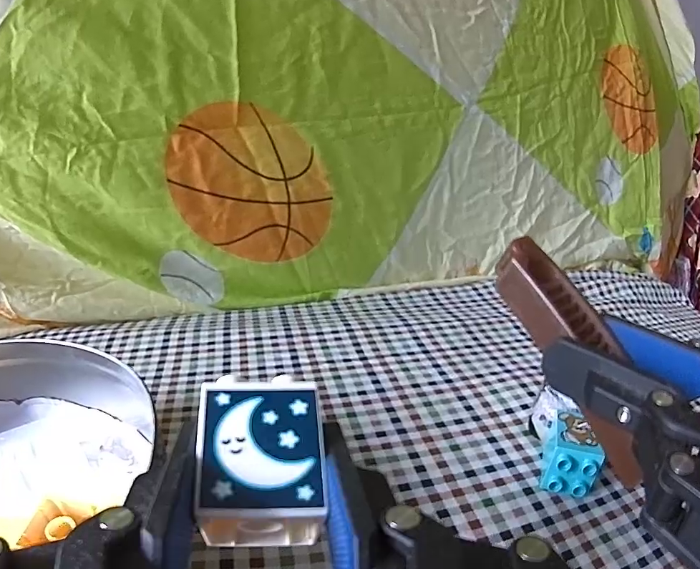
i need the depth for the spot at pixel (x=420, y=51)
(Unit: mm)
Answer: 398 mm
How far would I have to move to get from the spot at pixel (x=81, y=337) to the spot at pixel (x=343, y=381) in a straight line? (Unit: mm)
Answer: 261 mm
Quick one: depth of the spot at pixel (x=117, y=439)? (Unit: mm)
Answer: 219 mm
What's the length of the vector from the spot at pixel (x=313, y=180) to the spot at pixel (x=117, y=439)? (Unit: mm)
Answer: 286 mm
Depth to the spot at pixel (x=313, y=180), please. (Unit: mm)
Answer: 406 mm
Range to the spot at pixel (x=74, y=283)? (Unit: mm)
Answer: 372 mm
Who's farther from the camera here, the spot at pixel (x=343, y=381) or the spot at pixel (x=127, y=514)?
Answer: The spot at pixel (x=343, y=381)
Could you estimate how far the spot at pixel (x=81, y=337) is from the camera? (Unit: mm)
Answer: 367 mm
